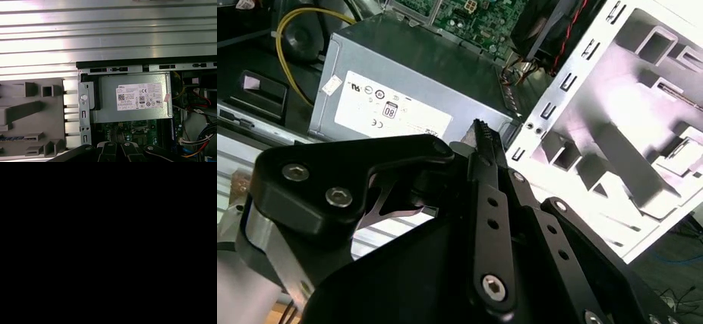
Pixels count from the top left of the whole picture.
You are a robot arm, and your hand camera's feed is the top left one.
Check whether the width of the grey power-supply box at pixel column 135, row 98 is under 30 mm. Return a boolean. False
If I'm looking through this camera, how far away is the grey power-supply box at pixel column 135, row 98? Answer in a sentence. From the lens, the grey power-supply box at pixel column 135, row 98 is about 225 mm away.
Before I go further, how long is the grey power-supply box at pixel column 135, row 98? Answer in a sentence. The estimate for the length of the grey power-supply box at pixel column 135, row 98 is 111 mm.
